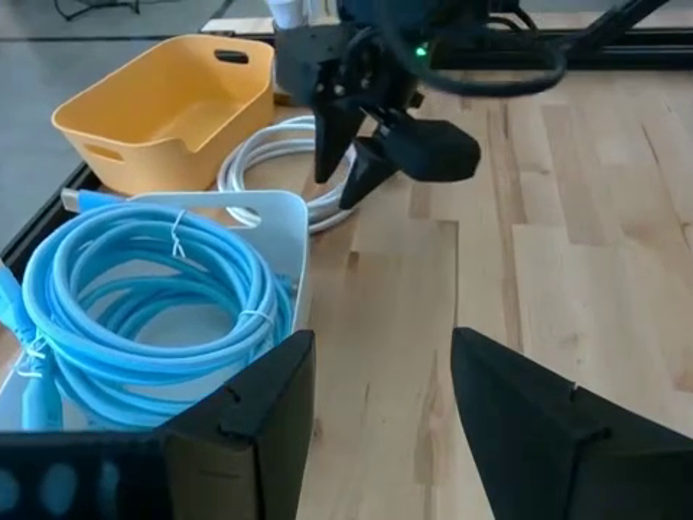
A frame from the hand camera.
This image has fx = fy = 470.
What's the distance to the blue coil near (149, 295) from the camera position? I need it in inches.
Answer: ~12.0 inches
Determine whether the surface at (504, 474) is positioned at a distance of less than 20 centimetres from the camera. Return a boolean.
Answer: true
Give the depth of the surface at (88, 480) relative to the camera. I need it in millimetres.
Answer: ~35 millimetres
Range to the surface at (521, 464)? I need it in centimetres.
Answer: ~7.3 centimetres
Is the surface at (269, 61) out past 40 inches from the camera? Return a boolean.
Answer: false
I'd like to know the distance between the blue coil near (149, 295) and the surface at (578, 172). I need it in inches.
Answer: ~15.7 inches
